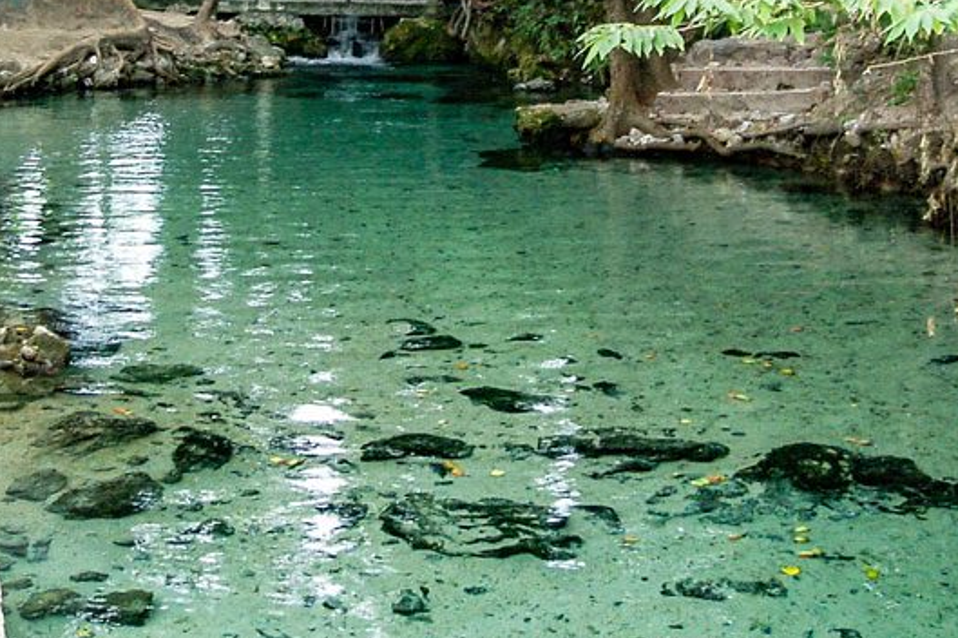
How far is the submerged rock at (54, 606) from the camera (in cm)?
496.5
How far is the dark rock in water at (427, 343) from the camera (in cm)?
819.5
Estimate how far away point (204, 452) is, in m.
6.439
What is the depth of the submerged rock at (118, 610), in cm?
495.3
